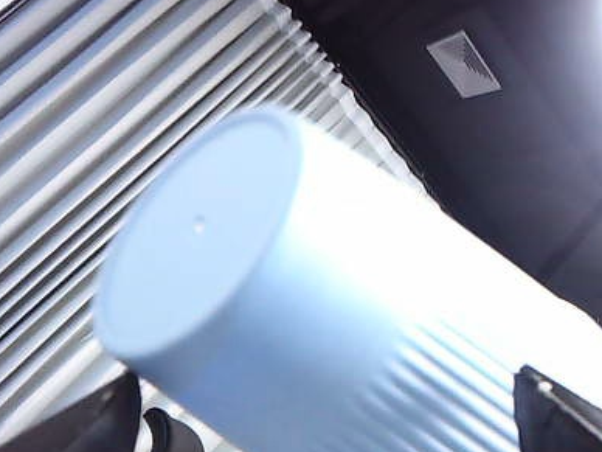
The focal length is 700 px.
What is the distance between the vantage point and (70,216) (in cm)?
234.4

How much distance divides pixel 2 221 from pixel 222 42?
1003 mm

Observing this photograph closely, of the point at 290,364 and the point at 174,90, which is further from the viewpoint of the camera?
the point at 174,90

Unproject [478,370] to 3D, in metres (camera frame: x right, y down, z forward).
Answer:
(0.036, 0.029, 0.140)

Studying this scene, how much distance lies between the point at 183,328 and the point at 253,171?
0.121 ft

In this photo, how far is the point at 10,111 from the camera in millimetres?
2286

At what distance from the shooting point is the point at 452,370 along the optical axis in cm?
13.7

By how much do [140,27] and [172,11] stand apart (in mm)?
162

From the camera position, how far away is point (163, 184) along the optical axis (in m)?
0.17

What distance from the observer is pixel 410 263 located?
0.14m

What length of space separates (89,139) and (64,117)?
10.2 centimetres

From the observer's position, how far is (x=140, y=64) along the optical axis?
96.98 inches

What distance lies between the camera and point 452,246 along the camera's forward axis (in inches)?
6.06

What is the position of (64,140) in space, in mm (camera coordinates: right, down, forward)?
(-765, -276, 2332)

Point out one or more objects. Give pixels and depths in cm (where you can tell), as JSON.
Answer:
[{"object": "pale cup", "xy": [331, 387], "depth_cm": 13.5}, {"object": "window blinds", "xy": [6, 185]}]

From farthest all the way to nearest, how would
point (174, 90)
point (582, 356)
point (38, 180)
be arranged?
point (174, 90)
point (38, 180)
point (582, 356)

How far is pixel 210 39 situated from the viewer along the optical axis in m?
2.62

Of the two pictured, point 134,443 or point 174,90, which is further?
point 174,90
